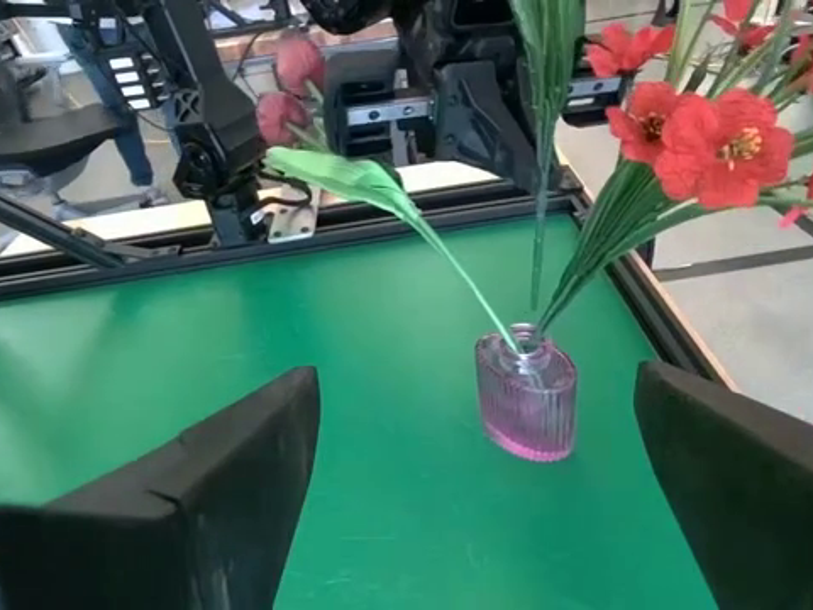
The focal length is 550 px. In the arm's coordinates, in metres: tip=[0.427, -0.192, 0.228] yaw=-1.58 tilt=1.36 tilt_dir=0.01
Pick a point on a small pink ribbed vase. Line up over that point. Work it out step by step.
Small pink ribbed vase: pixel (525, 399)
Where the gripper would land: below the image
Gap right in the image ≈ 0.037 m
Gap up in the image ≈ 0.163 m
Image right, in the arm's axes = (cos(yaw), sin(yaw)) = (cos(-1.58), sin(-1.58)) = (-0.009, -1.000)
Image up, in the arm's axes = (-sin(yaw), cos(yaw)) = (1.000, -0.009)
Move = gap right × image right + gap up × image up = 0.037 × (-0.009, -1.000) + 0.163 × (1.000, -0.009) = (0.163, -0.038) m
New position = tip + move = (0.427, -0.192) + (0.163, -0.038) = (0.590, -0.230) m
Length of the move = √(0.163² + (-0.038)²) = 0.167 m
Lined up before the move (within 0.02 m)? 0.167 ≥ 0.02, so no
